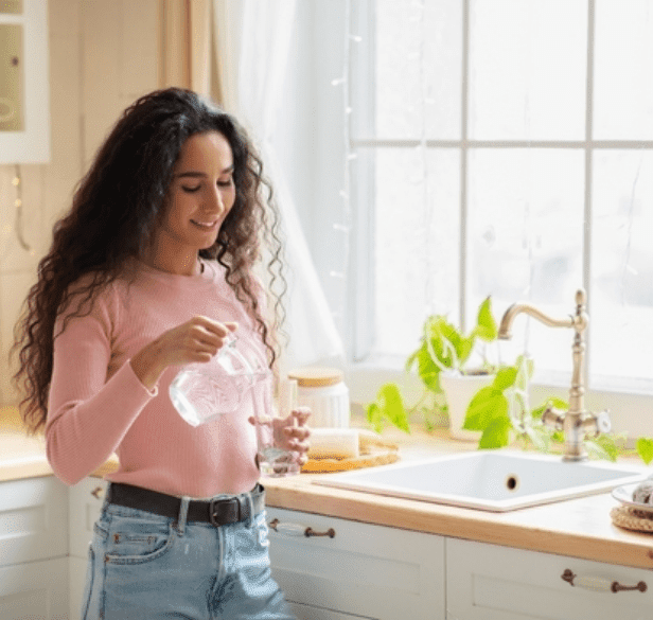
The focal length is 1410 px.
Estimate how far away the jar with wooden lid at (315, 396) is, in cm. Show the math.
Opposite edges: (294, 398), (348, 398)
True size ≈ 11.8 cm
Size in the image = 348 - 294 = 54 px
Depth = focal length · true size / size in the image = 1410 · 11.8 / 54 = 308.1 cm
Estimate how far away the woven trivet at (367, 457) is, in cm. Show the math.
Opposite edges: (301, 469), (398, 453)
True size ≈ 19.6 cm
Size in the image = √((398 - 301)² + (469 - 453)²) = 98 px
Depth = focal length · true size / size in the image = 1410 · 19.6 / 98 = 282.0 cm
